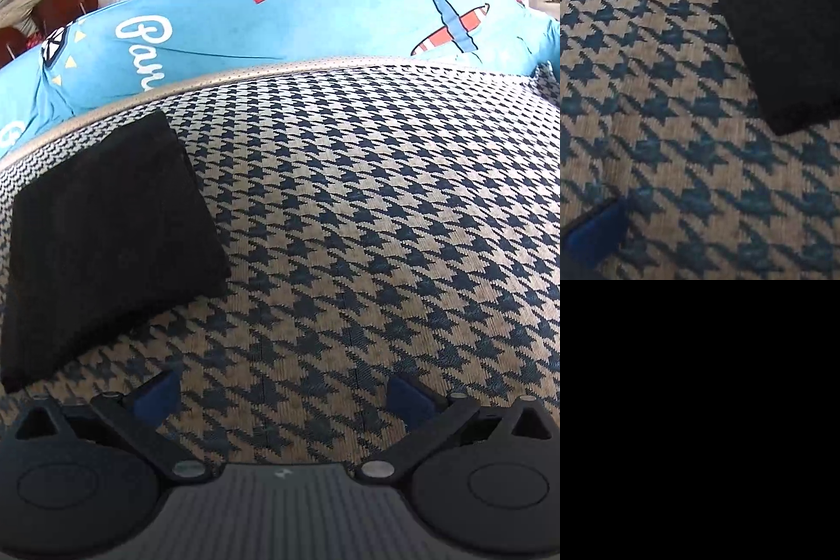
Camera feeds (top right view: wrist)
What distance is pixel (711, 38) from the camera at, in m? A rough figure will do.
Somewhere near 0.20 meters.
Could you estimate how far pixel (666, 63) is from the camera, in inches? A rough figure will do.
8 inches or so.
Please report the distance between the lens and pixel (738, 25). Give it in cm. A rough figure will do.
I'd say 18 centimeters.
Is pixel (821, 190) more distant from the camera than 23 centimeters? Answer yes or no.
No.
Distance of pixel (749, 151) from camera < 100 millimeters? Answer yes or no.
No.
